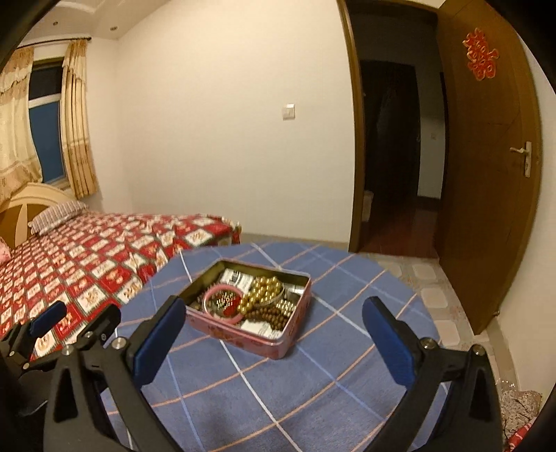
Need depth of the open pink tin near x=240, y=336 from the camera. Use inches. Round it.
It's about 10 in away.
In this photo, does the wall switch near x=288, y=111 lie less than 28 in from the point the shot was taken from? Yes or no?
No.
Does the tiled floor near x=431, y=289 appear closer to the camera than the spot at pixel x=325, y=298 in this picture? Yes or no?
No.
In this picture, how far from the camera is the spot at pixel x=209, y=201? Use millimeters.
About 1755 mm.
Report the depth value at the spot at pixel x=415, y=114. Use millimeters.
Depth: 2026 mm.
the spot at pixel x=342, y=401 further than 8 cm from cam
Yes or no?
Yes.
